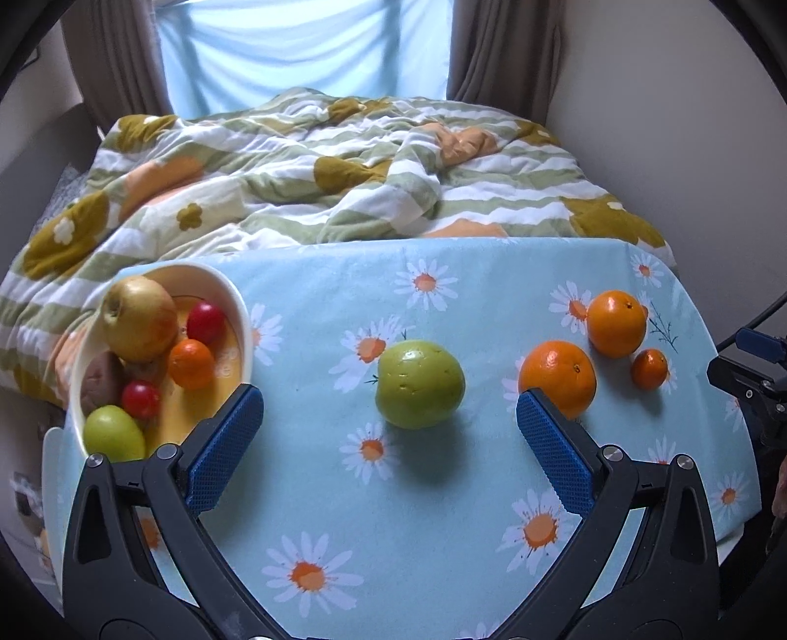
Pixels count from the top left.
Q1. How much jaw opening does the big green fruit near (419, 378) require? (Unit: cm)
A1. 5.1 centimeters

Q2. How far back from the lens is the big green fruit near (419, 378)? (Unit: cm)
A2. 15.7 centimeters

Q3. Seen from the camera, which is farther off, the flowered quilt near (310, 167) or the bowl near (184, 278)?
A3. the flowered quilt

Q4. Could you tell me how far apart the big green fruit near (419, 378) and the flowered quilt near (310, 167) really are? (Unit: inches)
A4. 22.8 inches

